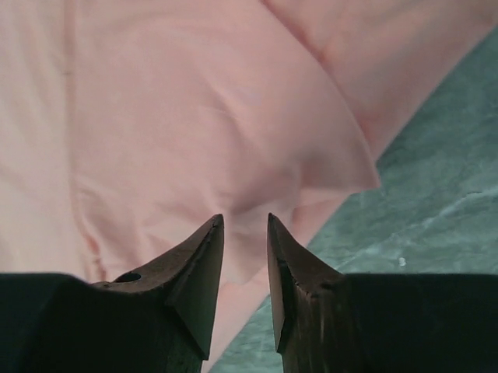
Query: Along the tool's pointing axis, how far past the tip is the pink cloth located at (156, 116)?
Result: 0.059 m
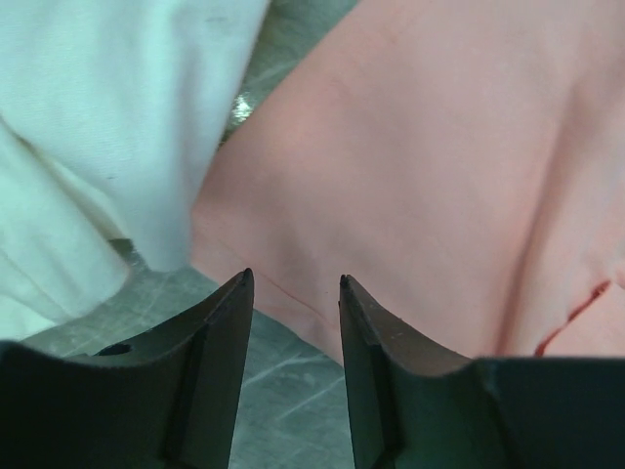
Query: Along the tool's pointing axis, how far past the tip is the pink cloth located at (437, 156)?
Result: 0.085 m
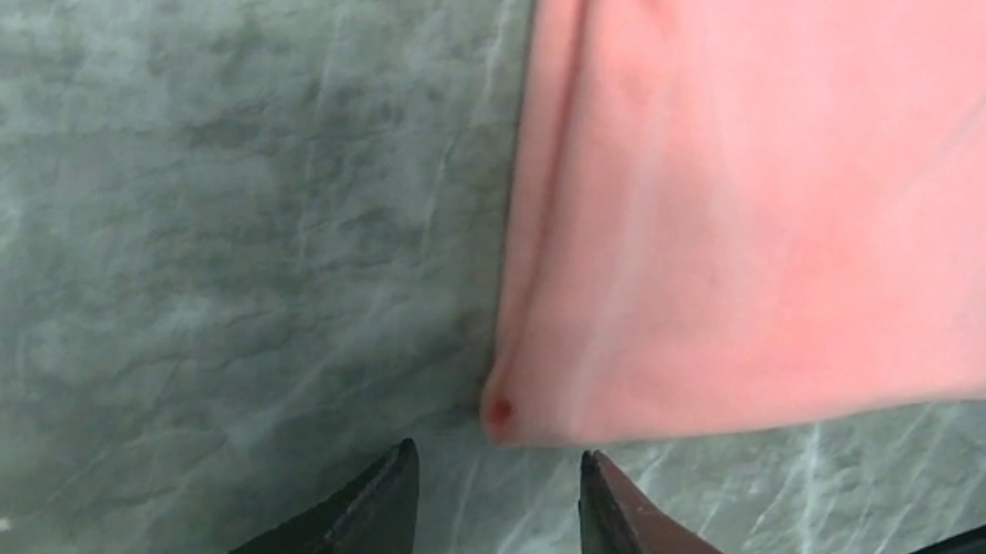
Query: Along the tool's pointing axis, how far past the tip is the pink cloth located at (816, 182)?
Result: 0.068 m
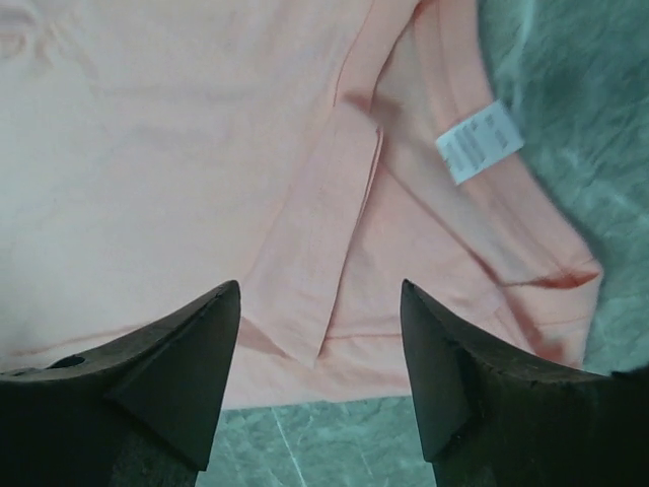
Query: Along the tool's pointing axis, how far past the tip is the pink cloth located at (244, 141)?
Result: 0.124 m
